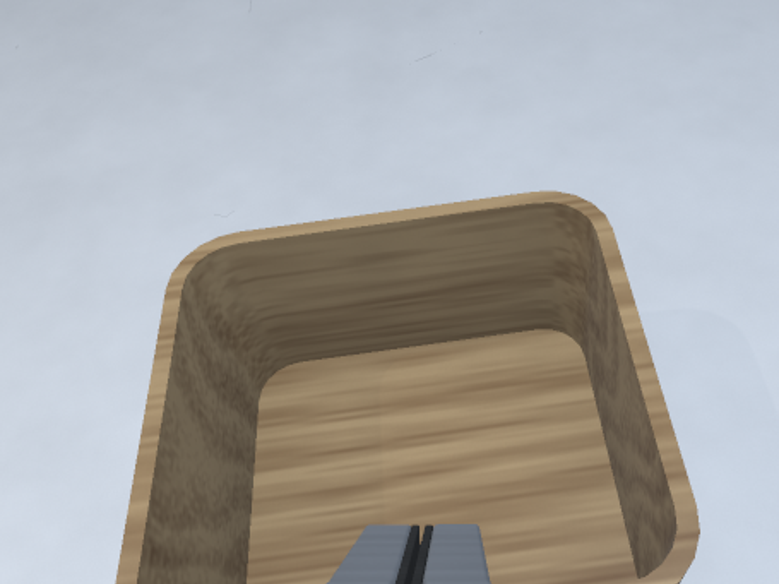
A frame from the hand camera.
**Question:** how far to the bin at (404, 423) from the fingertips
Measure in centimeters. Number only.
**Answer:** 15.7

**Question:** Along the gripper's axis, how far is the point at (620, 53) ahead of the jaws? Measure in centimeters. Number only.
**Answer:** 32.3

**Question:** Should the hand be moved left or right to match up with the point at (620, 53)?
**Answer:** right

